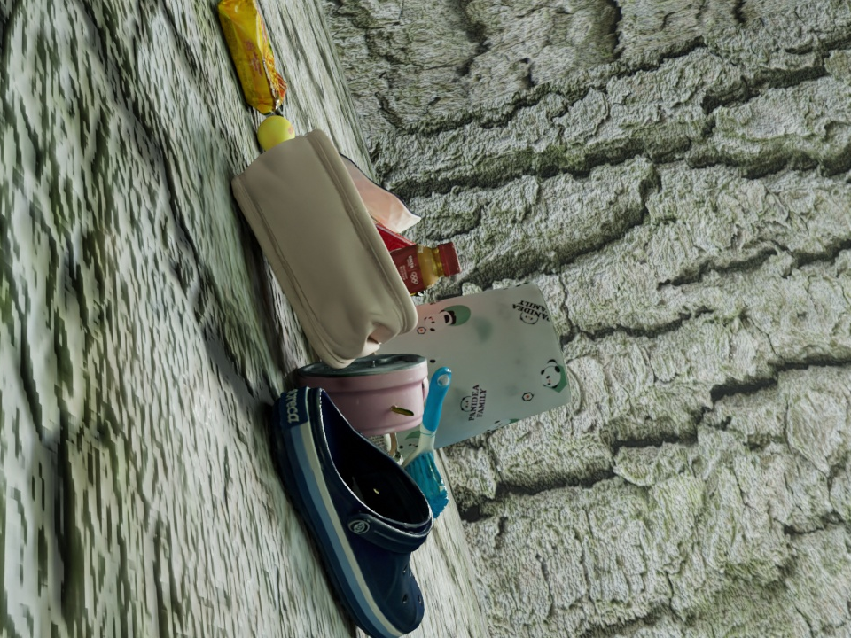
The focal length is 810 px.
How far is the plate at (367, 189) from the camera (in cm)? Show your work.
Edges: (306, 133), (411, 227)
True size ≈ 20.2 cm
Size in the image = √((411 − 306)² + (227 − 133)²) = 141 px
Depth = focal length × true size / size in the image = 810 × 20.2 / 141 = 116.0 cm
